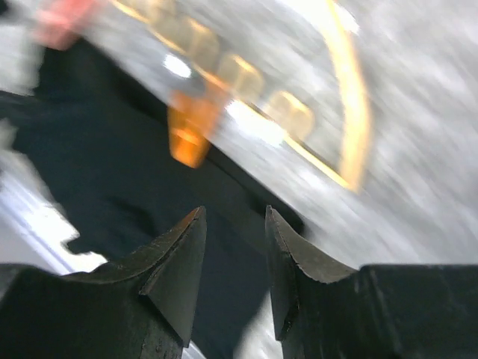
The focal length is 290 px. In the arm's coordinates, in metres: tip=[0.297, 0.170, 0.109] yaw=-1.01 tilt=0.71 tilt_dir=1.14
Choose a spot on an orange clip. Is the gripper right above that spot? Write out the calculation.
Orange clip: at (193, 116)
Going straight down, the gripper lands at: (291, 168)
Gap right in the image ~ -0.086 m
Gap up in the image ~ 0.038 m
Image right, in the arm's axes = (cos(yaw), sin(yaw)) = (cos(-1.01), sin(-1.01)) = (0.532, -0.847)
Image up, in the arm's axes = (-sin(yaw), cos(yaw)) = (0.847, 0.532)
Move = gap right * image right + gap up * image up = -0.086 * (0.532, -0.847) + 0.038 * (0.847, 0.532) = (-0.014, 0.093) m
Target = tip + move = (0.297, 0.170) + (-0.014, 0.093) = (0.283, 0.263) m
Length of the move = sqrt((-0.014)**2 + 0.093**2) = 0.094 m
Lined up (within 0.02 m)? 0.094 >= 0.02, so no
